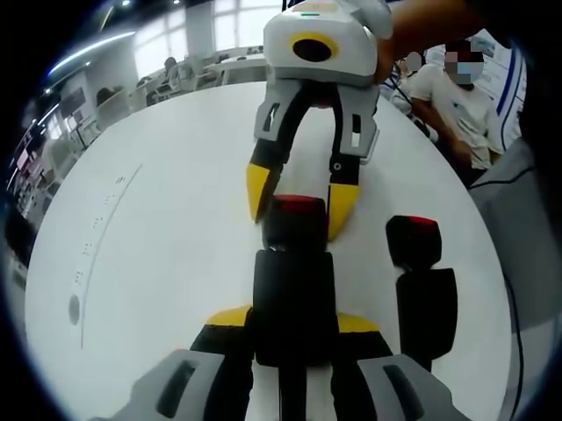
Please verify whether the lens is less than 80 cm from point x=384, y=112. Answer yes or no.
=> Yes
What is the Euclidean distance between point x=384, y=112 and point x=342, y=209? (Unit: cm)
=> 41.6 cm
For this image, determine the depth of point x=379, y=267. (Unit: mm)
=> 152 mm
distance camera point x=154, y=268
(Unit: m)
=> 0.142 m
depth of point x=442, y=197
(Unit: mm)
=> 209 mm
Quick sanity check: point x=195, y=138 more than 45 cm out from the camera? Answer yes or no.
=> No
